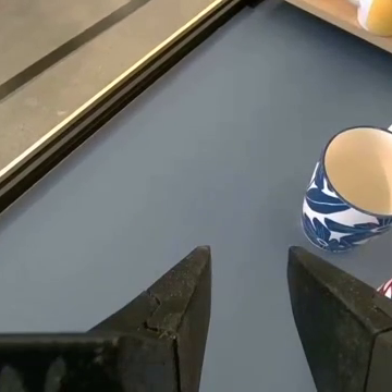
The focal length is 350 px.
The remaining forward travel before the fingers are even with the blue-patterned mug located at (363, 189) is 20.1 centimetres.
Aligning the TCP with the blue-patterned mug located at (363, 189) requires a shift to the right.
